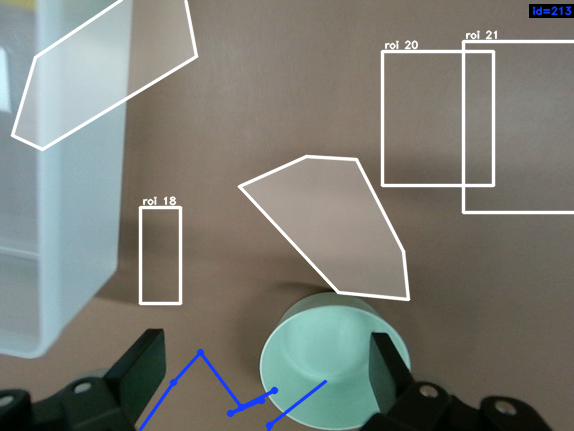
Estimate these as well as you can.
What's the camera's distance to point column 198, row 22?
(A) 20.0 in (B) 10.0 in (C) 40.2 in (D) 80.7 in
(B)
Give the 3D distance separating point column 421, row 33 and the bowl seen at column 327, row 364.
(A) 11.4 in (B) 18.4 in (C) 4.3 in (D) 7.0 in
(A)
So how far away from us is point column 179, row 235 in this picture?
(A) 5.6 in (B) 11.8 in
(B)
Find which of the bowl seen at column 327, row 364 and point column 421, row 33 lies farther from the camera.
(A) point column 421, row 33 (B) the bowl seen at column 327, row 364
(B)
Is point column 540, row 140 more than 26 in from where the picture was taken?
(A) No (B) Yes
(A)
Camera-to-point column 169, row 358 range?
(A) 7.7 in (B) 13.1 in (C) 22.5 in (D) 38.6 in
(B)
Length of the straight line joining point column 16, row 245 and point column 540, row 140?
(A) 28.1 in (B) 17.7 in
(B)
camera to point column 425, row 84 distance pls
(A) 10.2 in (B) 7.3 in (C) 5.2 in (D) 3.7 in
(A)
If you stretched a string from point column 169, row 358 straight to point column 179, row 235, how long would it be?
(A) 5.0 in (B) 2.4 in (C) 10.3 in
(A)
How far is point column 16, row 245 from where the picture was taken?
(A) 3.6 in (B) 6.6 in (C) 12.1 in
(C)
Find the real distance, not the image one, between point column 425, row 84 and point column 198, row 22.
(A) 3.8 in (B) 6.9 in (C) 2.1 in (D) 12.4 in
(B)
